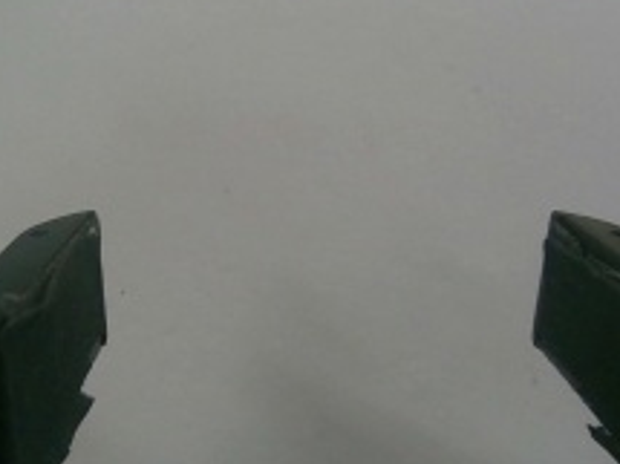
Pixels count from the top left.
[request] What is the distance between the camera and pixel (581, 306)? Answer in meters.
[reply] The distance between the lens and pixel (581, 306) is 0.089 meters.
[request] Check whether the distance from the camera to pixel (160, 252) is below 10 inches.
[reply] Yes
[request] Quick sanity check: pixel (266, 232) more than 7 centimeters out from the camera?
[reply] Yes
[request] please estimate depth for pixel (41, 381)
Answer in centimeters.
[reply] Relative to the camera, pixel (41, 381) sits at a depth of 7.4 centimeters.
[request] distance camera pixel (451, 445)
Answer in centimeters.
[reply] Pixel (451, 445) sits 14.5 centimeters from the camera.
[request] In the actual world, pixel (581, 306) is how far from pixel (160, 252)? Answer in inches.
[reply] Pixel (581, 306) and pixel (160, 252) are 4.1 inches apart.
